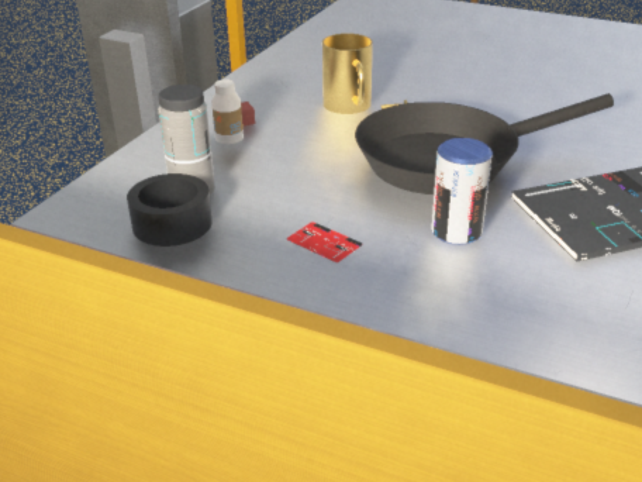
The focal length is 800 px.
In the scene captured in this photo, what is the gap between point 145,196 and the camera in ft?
3.475

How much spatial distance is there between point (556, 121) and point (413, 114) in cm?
22.1

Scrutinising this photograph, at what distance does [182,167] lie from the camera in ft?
3.526

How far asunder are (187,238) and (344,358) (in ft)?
1.482

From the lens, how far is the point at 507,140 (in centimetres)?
118.6

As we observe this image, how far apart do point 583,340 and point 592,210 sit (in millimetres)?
263

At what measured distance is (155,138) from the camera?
4.183 ft

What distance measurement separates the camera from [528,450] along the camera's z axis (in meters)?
0.588

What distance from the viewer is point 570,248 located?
98.6cm

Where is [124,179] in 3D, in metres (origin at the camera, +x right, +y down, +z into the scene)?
(-0.286, -0.089, 1.166)

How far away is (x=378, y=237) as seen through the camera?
103.0 cm

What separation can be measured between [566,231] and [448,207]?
0.164 metres

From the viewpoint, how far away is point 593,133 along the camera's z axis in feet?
4.176

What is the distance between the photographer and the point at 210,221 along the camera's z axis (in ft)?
3.452

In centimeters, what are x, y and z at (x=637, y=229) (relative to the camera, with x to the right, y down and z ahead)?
(40.8, -1.5, 102.1)

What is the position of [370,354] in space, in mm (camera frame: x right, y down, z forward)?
(38, 87, 608)

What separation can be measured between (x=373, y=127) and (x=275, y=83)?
0.297m
